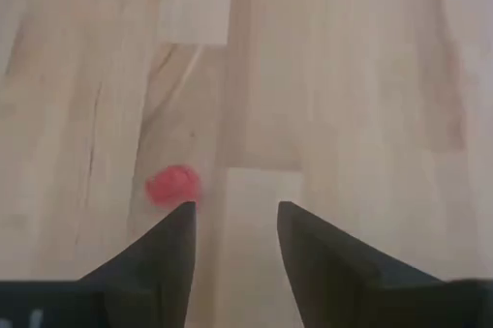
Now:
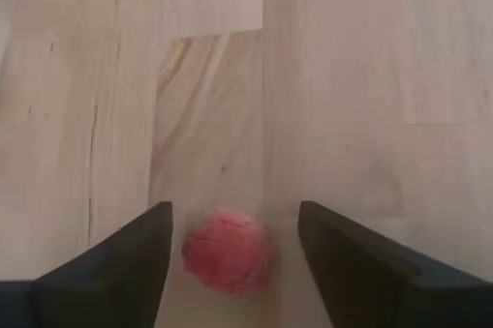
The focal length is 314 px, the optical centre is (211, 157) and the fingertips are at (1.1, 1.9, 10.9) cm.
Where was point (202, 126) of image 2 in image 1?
[193, 110]
